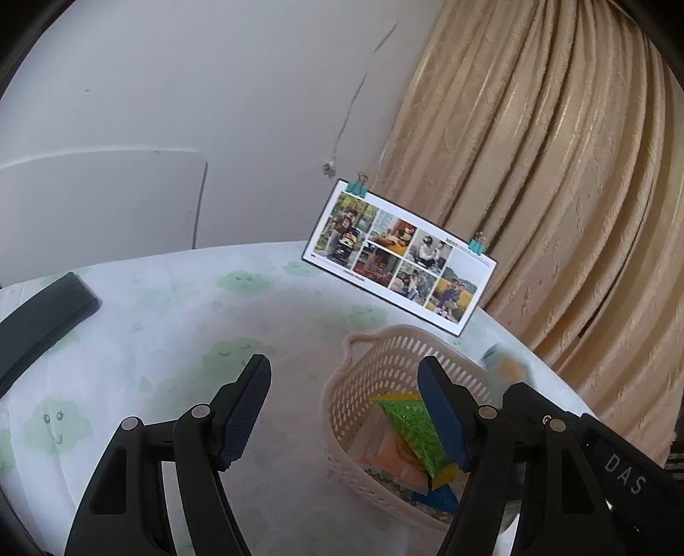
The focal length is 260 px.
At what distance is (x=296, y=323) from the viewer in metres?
0.289

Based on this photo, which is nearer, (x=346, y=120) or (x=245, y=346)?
(x=245, y=346)

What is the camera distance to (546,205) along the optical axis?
610 mm

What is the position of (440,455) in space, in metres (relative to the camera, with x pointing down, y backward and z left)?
(0.108, -0.137, -0.063)

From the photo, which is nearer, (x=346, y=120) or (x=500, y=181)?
(x=500, y=181)

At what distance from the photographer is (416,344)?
0.784ft

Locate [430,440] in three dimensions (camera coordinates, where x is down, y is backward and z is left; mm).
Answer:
(101, -148, -59)

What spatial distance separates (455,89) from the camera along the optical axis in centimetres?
75.7

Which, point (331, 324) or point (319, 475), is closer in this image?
point (319, 475)

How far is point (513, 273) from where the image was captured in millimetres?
733

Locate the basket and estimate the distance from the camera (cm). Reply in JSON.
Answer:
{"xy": [385, 338], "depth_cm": 21.6}

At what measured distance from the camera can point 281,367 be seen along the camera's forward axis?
9.02 inches

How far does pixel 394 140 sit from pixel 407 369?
1.025 meters

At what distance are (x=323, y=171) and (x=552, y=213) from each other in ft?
2.721

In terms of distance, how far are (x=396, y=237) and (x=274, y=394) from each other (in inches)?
11.39

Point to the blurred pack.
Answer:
(505, 364)

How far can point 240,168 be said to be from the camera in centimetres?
71.3

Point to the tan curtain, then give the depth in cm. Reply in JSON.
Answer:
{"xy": [556, 214], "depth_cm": 58.9}

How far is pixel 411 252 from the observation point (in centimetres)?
39.3

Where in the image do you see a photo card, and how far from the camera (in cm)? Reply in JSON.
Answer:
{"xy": [398, 261], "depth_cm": 39.8}

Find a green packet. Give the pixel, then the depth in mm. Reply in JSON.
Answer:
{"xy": [411, 424], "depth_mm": 161}

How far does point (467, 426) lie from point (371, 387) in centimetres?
16.9
